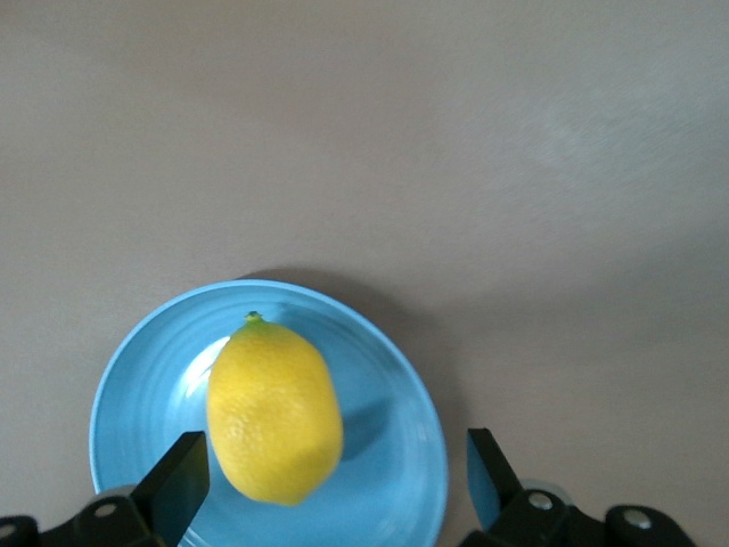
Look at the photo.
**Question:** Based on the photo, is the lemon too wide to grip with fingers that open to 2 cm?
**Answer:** yes

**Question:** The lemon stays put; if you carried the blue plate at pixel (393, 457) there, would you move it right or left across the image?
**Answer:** left

